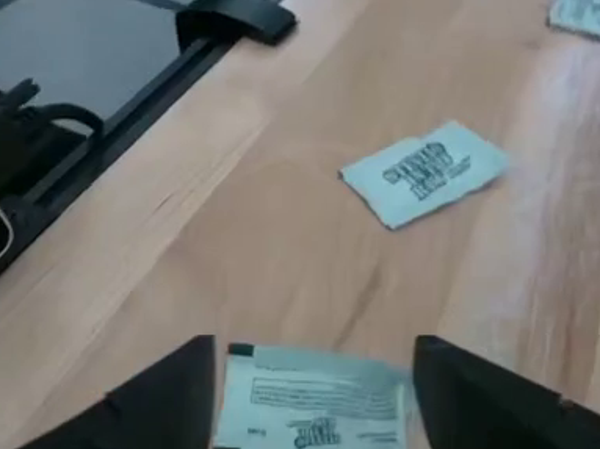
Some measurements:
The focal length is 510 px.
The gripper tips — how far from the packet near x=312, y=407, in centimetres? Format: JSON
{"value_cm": 3.9}
